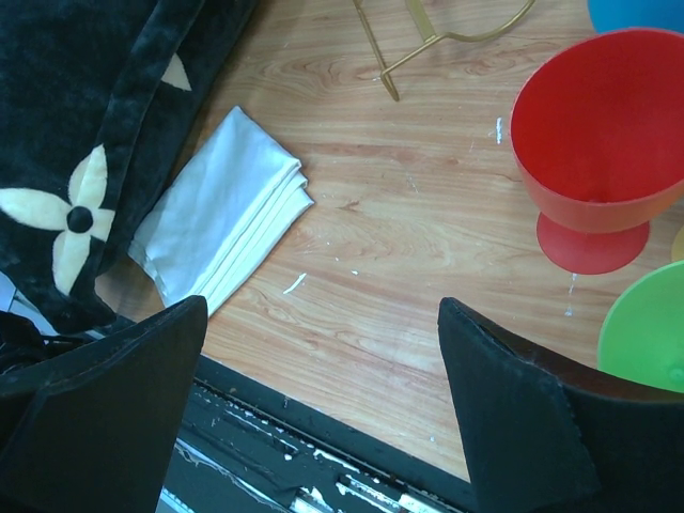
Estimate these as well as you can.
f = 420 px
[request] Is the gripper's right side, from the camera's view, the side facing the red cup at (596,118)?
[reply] yes
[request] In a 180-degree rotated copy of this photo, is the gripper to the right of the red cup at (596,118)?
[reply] yes
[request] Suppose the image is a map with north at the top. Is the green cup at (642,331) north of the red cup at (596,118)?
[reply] no
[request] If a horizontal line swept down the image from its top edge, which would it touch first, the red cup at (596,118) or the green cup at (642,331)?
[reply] the red cup
